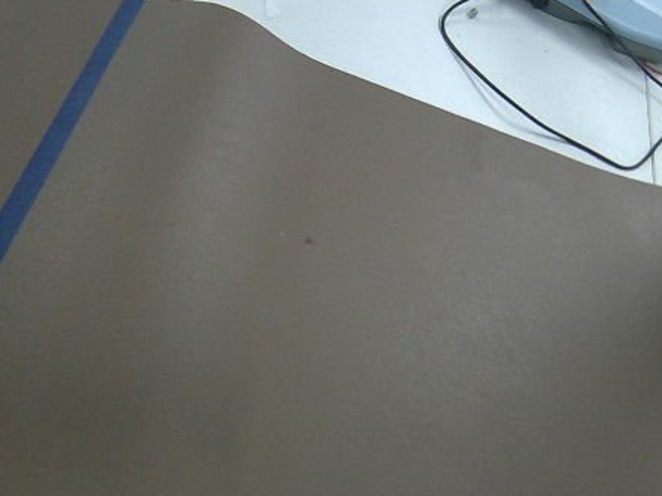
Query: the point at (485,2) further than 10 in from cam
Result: Yes
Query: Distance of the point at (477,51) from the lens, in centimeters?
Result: The camera is 60.5 cm from the point at (477,51).
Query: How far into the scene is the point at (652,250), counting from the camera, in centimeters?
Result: 38.6 cm from the camera.
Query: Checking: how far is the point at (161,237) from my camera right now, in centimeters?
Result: Estimated at 30.2 cm.
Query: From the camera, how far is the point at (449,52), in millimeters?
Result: About 593 mm from the camera.
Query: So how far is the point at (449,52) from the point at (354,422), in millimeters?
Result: Roughly 401 mm in a straight line.
